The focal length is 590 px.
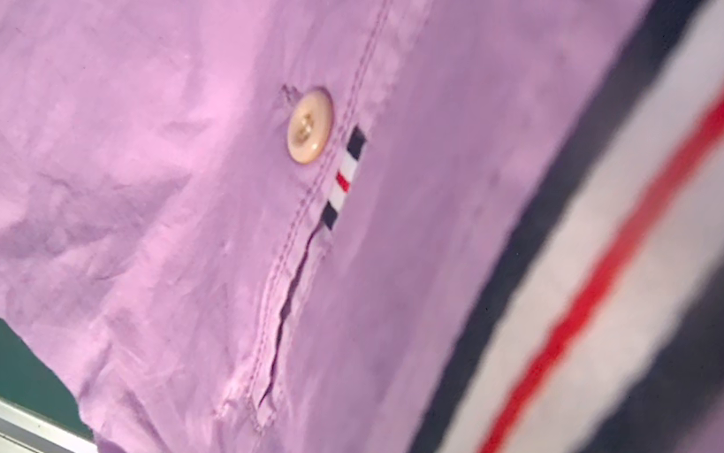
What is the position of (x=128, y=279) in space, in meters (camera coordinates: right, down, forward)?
(-0.093, 0.020, 0.236)

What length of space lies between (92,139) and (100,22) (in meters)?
0.04

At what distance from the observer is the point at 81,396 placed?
0.751 ft

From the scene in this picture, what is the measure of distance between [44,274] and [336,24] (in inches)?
6.22

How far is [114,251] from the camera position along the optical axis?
238 mm

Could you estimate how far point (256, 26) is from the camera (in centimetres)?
20.2

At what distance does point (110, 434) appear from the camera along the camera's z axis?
221 mm

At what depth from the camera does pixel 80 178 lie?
0.23 m

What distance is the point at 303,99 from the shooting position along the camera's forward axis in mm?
181

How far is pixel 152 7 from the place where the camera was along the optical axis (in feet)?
0.70

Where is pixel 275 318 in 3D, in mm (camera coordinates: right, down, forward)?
(-26, 26, 174)

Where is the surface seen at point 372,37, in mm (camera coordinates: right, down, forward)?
(3, -44, 161)

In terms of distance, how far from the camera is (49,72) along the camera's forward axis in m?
0.23

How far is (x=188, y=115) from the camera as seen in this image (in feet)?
0.71
